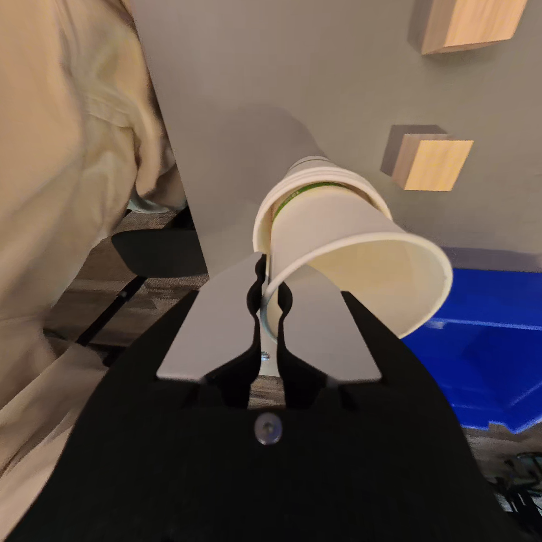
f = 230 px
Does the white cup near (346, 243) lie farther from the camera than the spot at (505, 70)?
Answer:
nope
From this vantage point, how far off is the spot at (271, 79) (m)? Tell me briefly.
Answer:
0.199m.
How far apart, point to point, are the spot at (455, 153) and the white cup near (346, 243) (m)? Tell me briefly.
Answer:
0.176m
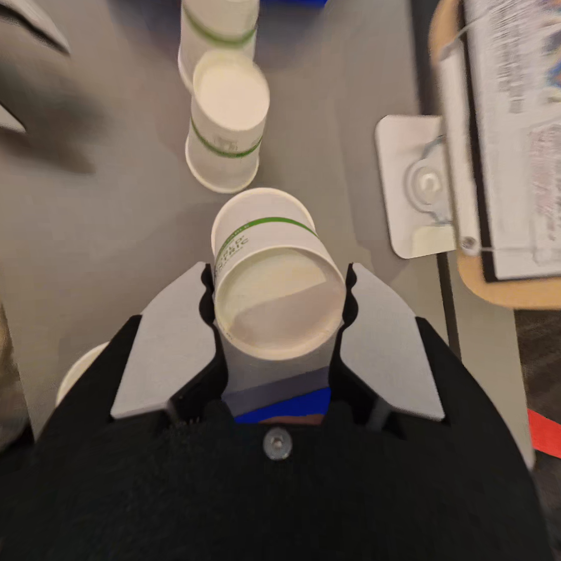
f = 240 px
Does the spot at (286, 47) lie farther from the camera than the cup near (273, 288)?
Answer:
yep
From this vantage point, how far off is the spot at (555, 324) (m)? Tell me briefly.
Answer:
1.702m.
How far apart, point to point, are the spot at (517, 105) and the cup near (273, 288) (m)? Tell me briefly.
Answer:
0.294m
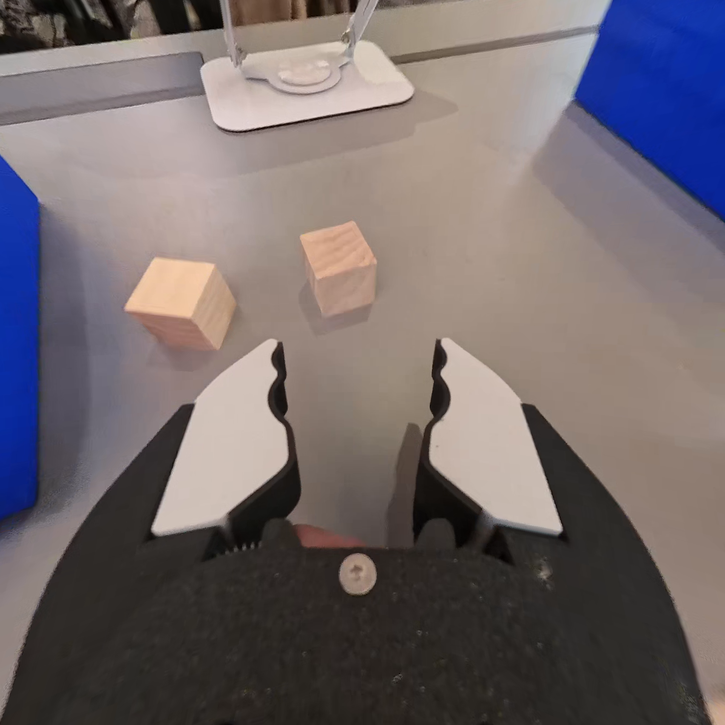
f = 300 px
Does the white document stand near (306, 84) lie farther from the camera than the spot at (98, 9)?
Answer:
nope
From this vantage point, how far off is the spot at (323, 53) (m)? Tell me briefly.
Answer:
0.383m.
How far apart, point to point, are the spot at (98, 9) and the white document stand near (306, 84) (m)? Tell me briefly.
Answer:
3.270m
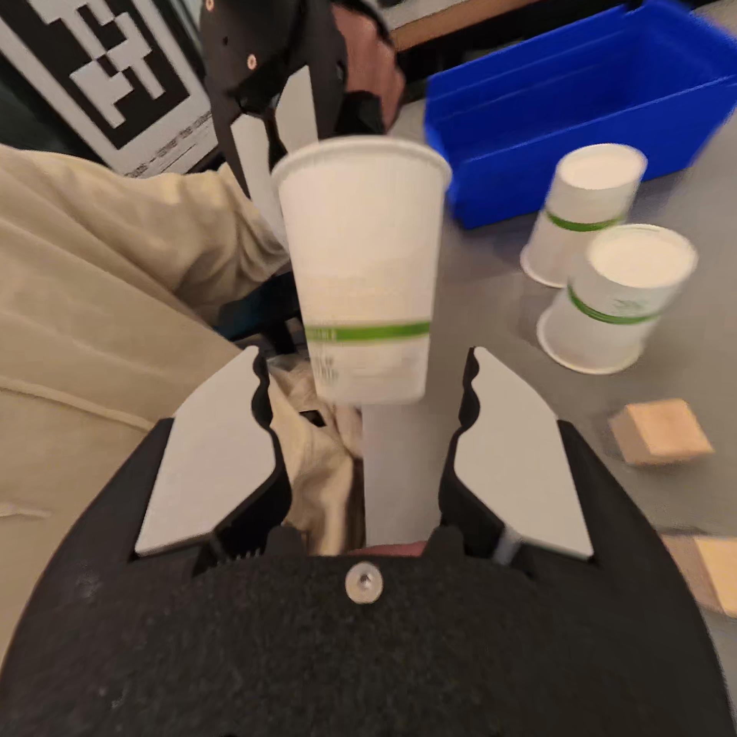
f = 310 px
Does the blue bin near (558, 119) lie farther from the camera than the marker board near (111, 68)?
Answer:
yep
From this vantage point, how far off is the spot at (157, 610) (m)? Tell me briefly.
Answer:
0.046m.
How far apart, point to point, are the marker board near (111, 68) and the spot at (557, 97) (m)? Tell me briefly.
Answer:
0.612m
